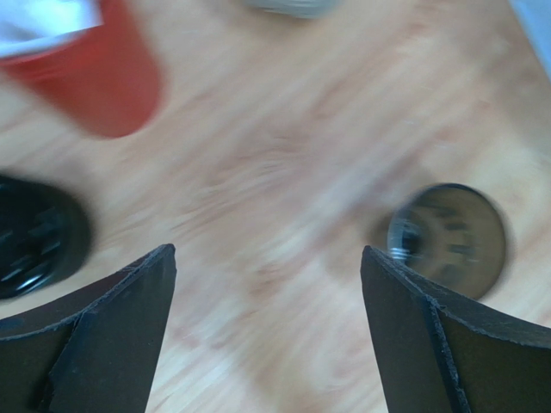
Could you tell me how far apart pixel (84,107) and pixel (94,233) really are (centimeters)? A rough figure will do.
11 cm
Along the viewing direction, how far away is pixel (274,60) (centimeters)? A rough figure will do.
36 cm
Estimate how far from the lens pixel (419,263) is. In centimeters, please. A rough figure will do.
35 cm
Please tell me the depth of pixel (94,233) as seen from the camera. In centimeters, please. A rough figure will do.
32 cm
